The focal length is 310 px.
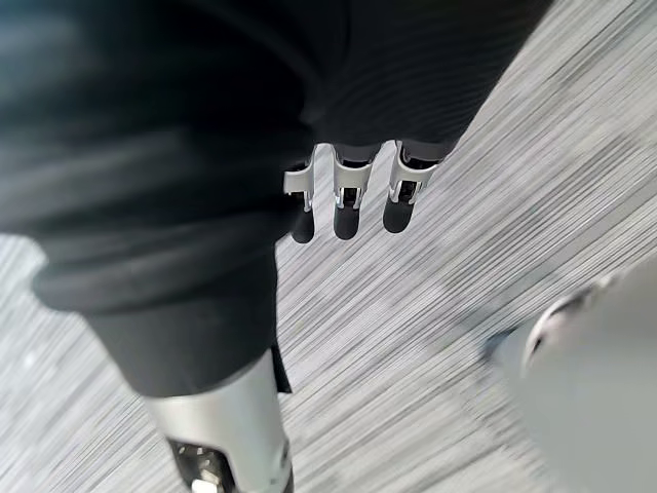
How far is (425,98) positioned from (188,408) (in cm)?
9.0

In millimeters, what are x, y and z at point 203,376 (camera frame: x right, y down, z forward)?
(-23, 23, 61)

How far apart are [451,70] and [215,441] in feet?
0.314

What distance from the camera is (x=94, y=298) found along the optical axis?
2.01 inches

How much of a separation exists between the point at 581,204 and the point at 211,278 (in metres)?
0.588

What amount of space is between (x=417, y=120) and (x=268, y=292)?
65mm

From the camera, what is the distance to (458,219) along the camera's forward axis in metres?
0.531

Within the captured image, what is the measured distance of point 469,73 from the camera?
75 millimetres

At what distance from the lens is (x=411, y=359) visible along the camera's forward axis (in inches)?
21.67

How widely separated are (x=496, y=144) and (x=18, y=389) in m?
1.570

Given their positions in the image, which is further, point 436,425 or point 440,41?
point 436,425

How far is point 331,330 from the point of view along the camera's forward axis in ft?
2.009

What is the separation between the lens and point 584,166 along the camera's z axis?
0.467m

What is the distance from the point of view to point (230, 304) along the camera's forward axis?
2.36 inches

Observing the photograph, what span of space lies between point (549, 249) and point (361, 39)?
21.36 inches

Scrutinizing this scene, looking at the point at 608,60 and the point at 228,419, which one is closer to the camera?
the point at 228,419

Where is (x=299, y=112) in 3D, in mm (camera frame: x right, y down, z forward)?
(-4, -29, 61)

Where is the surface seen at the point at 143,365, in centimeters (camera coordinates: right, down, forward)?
(-3.3, 2.0, 5.9)

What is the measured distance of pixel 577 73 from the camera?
474 mm

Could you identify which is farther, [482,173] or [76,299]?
[482,173]

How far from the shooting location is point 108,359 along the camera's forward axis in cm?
86.9
